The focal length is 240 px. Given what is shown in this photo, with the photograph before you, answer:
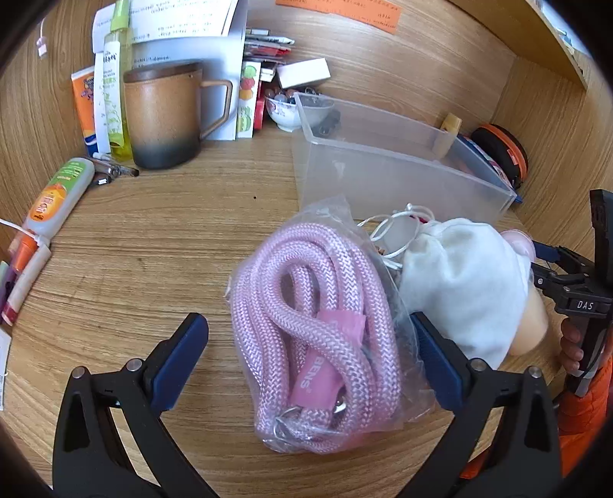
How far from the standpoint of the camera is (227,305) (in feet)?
0.447

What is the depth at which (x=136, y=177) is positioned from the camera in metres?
0.201

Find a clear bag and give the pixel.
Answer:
[314, 330]

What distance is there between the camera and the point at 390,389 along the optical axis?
68 mm

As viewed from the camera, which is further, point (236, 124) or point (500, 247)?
point (236, 124)

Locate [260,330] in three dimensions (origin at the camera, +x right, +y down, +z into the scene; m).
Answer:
(-0.018, 0.032, 0.087)

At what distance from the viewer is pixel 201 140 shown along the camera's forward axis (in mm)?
236

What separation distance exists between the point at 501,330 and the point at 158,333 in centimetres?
18.8

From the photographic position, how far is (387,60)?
0.306 metres

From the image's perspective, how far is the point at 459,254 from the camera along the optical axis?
0.332 feet

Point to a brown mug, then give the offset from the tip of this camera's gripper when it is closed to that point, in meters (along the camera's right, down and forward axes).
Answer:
[161,115], offset (-0.139, -0.162, 0.037)

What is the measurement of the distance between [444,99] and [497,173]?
196 mm

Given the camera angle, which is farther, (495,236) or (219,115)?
(219,115)

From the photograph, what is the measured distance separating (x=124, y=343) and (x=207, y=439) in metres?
0.074

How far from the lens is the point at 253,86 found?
24.0cm

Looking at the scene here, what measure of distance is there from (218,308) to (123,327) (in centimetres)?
6.6

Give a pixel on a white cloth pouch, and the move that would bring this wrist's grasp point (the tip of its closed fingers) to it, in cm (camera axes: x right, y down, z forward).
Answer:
[464, 284], offset (7.7, -1.7, -3.6)

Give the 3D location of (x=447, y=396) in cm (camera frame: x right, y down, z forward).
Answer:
(5.0, 5.3, 6.0)

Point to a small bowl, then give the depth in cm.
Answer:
[284,111], 28.5 cm

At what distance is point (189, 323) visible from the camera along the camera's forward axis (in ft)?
0.300

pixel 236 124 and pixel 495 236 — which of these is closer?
pixel 495 236
